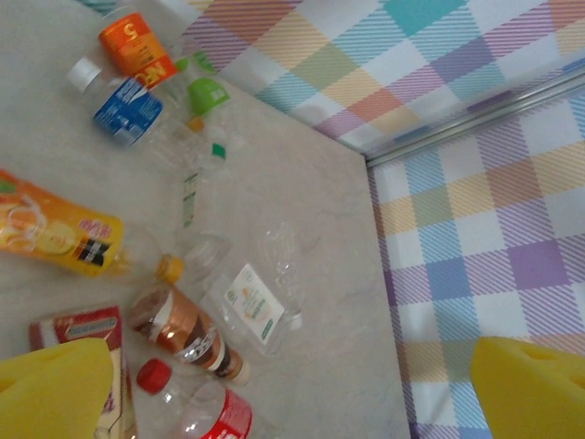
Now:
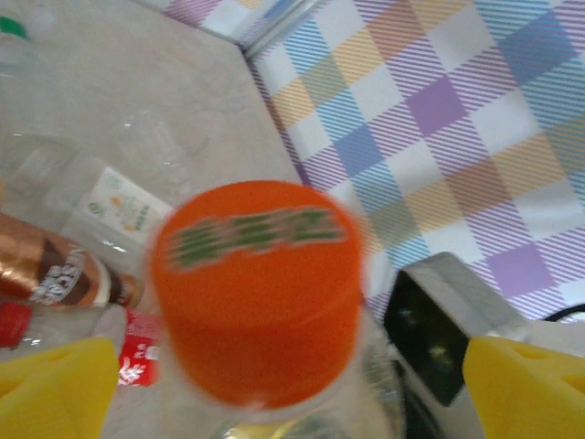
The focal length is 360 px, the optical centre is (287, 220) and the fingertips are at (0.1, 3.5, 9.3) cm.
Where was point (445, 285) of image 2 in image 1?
out of view
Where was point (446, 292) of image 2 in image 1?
out of view
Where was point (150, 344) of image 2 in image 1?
[230, 431]
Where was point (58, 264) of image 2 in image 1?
[200, 337]
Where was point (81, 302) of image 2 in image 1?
[202, 366]
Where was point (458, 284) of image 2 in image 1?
out of view
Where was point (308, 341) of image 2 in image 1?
out of view
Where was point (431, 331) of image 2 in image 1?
out of view
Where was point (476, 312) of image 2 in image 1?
out of view
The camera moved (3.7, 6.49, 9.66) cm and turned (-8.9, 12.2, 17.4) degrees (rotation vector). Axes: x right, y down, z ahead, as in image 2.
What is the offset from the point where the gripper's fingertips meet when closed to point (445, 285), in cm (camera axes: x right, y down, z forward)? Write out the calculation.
In image 1: out of view, so can't triangulate
Depth by eye ≈ 12.7 cm
Right of the camera = (x - centre x) · depth / focal length = (445 - 287) · 12.7 / 360 = 5.6 cm
Down from the camera = (y - centre y) · depth / focal length = (285 - 220) · 12.7 / 360 = 2.3 cm
From the fingertips = (right, down, depth) - fingertips = (5.6, 2.3, 12.7) - (0.1, 3.5, 9.3) = (5.5, -1.2, 3.4) cm
If I closed now, would that point be between the fingertips? no
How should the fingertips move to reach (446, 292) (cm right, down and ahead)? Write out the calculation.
In image 1: out of view, so can't triangulate
Depth by eye ≈ 12.5 cm
Right of the camera = (x - centre x) · depth / focal length = (446 - 287) · 12.5 / 360 = 5.5 cm
Down from the camera = (y - centre y) · depth / focal length = (292 - 220) · 12.5 / 360 = 2.5 cm
From the fingertips = (right, down, depth) - fingertips = (5.5, 2.5, 12.5) - (0.1, 3.5, 9.3) = (5.4, -1.0, 3.2) cm
If I closed now, would that point be between the fingertips? no
